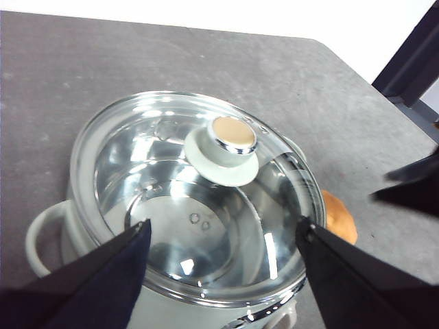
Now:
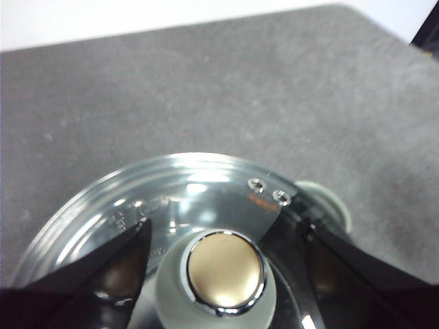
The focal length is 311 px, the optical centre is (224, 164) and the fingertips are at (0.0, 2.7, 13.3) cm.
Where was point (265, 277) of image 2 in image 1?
[256, 142]
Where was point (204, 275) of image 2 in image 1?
[222, 131]
